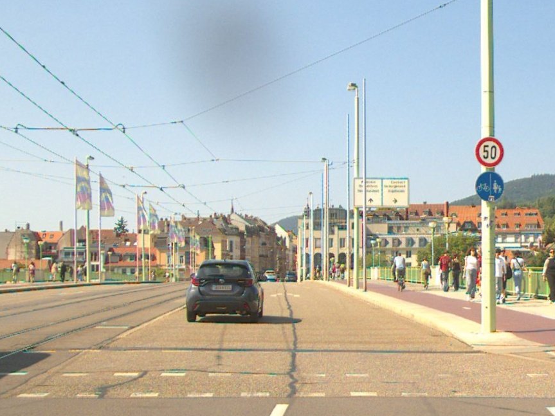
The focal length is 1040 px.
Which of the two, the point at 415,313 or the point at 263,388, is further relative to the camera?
the point at 415,313

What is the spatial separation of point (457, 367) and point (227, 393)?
4.08 metres

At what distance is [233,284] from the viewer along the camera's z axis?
24.5 meters

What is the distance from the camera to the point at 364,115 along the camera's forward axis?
168 ft

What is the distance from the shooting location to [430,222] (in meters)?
59.5

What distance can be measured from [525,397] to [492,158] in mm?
9771

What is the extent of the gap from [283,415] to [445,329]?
12195mm

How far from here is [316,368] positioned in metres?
14.3

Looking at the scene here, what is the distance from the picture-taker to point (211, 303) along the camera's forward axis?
24.8m

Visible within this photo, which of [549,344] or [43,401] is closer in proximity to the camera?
[43,401]

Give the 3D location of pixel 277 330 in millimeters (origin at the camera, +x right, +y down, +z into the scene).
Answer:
(5, 2404, 21430)

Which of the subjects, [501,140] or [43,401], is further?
[501,140]

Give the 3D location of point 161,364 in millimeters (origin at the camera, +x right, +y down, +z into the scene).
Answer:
(-1596, 2075, 14739)

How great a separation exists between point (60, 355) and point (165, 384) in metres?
3.81

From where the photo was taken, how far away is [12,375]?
13578 millimetres

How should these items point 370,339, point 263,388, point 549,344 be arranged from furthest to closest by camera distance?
1. point 370,339
2. point 549,344
3. point 263,388

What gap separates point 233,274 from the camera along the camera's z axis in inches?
981

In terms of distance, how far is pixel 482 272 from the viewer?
112 ft

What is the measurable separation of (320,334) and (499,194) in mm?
4433

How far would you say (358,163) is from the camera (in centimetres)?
5712

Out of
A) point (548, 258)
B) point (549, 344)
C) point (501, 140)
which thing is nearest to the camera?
point (549, 344)

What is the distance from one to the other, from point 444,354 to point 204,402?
20.6 ft

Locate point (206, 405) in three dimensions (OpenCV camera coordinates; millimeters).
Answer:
(-735, 1946, 10866)
